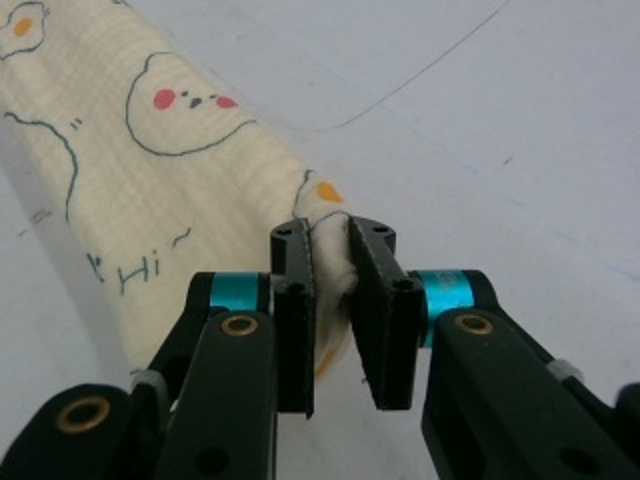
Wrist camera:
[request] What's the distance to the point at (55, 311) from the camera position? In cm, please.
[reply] Around 14.9 centimetres.
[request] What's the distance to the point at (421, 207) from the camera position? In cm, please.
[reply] Around 16.0 centimetres.
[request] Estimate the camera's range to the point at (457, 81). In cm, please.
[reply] Around 18.8 centimetres.
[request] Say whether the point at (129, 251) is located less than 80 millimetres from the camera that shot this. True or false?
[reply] False.
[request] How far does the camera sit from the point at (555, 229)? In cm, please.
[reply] Around 15.3 centimetres.
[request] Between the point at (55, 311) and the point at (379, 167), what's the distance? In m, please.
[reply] Around 0.132 metres.
